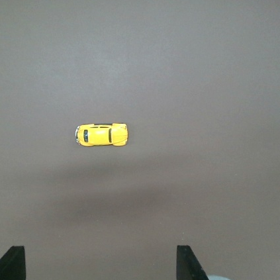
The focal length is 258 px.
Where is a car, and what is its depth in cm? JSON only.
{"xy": [102, 135], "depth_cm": 52.5}
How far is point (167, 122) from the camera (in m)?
0.561
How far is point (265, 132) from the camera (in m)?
0.574
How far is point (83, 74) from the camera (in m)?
0.537
